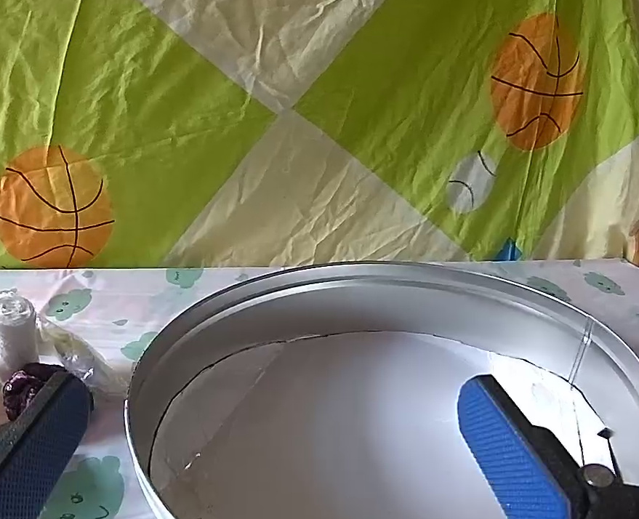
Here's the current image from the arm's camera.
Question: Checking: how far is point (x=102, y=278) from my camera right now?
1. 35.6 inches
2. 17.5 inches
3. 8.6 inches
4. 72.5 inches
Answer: 2

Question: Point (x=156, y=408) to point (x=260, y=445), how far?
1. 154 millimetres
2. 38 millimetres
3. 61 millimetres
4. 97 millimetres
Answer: 3

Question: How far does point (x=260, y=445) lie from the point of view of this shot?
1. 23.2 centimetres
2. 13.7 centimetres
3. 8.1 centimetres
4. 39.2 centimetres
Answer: 1

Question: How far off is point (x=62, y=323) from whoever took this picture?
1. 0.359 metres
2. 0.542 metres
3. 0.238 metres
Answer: 1

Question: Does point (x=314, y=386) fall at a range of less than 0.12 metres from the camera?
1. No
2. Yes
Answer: 1

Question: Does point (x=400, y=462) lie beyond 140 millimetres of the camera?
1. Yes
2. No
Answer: 1

